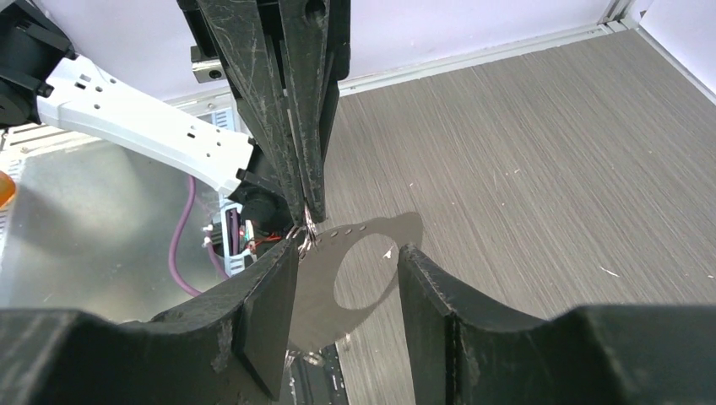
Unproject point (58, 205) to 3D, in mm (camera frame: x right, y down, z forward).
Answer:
(-482, -3, 590)

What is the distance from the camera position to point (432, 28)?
2.300ft

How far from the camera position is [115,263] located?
0.53m

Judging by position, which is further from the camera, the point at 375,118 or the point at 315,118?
the point at 375,118

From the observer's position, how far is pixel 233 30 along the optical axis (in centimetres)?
12.5

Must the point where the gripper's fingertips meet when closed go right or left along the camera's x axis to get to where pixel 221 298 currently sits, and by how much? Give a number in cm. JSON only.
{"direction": "left", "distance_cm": 2.9}

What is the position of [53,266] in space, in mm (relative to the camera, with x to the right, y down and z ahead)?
(-446, 88, 536)

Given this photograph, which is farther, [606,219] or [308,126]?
[606,219]

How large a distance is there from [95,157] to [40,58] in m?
0.35

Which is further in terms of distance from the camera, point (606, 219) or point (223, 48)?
point (606, 219)

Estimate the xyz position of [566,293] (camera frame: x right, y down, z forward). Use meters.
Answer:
(0.276, 0.112, 0.471)

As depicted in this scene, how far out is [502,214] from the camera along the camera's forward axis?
0.53 m

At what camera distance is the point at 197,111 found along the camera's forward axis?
0.67m

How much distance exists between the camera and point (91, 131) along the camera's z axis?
360 mm

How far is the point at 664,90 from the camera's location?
626 mm

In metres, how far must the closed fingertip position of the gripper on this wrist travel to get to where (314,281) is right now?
0.36

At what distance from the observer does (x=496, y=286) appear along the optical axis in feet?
1.58

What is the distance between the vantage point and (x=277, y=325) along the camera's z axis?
112 mm

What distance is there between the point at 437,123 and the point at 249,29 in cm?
53.6

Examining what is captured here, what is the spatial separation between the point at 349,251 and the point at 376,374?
0.17 m

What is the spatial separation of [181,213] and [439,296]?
22.08 inches

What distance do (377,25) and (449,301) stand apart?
68.3 cm

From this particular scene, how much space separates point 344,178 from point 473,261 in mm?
230

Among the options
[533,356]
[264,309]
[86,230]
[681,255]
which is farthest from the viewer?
[86,230]

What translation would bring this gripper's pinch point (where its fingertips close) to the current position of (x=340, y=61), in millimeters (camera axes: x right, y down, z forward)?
(-3, -90, 31)

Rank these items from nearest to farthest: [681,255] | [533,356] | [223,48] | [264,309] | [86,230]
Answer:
[533,356]
[264,309]
[223,48]
[681,255]
[86,230]

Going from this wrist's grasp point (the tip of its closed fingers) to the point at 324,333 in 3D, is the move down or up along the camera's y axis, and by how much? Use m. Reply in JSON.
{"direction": "down", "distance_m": 0.144}
